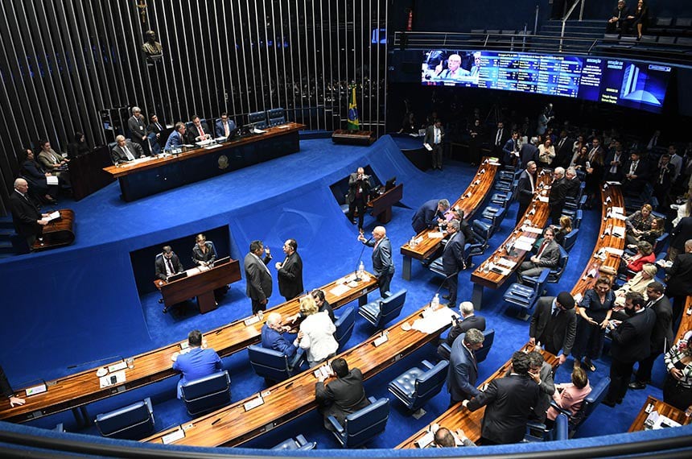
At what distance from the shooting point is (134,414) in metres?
5.24

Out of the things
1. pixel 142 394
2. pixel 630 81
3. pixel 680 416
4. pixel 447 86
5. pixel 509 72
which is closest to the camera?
pixel 680 416

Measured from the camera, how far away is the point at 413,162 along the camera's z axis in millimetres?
15414

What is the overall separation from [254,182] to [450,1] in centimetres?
1070

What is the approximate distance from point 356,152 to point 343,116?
3833 millimetres

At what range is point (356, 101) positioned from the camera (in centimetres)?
1689

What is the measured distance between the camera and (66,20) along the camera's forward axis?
11773mm

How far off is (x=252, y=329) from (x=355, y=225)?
216 inches

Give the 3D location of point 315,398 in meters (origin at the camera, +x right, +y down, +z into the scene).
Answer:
(-0.36, 1.94, 5.51)

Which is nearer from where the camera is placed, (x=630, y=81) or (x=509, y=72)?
(x=630, y=81)

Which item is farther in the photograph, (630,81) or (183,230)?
(630,81)

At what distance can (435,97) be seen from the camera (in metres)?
18.2

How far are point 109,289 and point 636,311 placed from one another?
8050 millimetres

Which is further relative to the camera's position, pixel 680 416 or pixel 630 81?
pixel 630 81

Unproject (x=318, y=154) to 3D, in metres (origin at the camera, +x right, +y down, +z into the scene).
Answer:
(-0.82, -2.22, 14.13)

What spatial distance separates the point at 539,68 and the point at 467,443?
11940 mm

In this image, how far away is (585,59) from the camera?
489 inches

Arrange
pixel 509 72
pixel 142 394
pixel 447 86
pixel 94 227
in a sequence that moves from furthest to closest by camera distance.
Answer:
1. pixel 447 86
2. pixel 509 72
3. pixel 94 227
4. pixel 142 394

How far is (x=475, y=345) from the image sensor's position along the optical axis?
511 cm

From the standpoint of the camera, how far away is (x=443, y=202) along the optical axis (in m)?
9.29

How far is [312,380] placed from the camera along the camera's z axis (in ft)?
19.1

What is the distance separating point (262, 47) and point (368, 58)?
3.64 m

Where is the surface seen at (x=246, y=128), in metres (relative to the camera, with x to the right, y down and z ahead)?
(-2.71, -2.75, 13.07)
